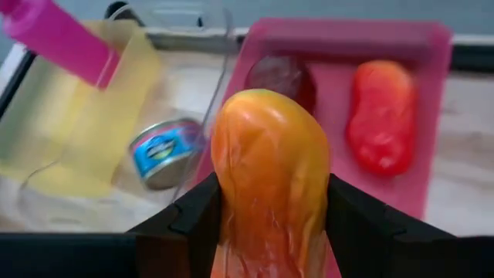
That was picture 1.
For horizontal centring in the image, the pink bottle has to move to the right.
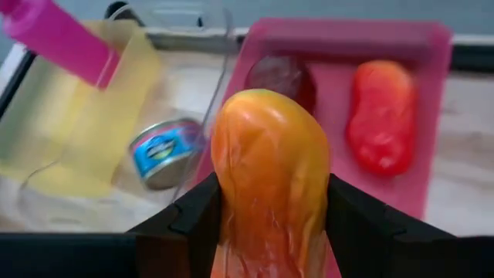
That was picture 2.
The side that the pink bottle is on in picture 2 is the left.
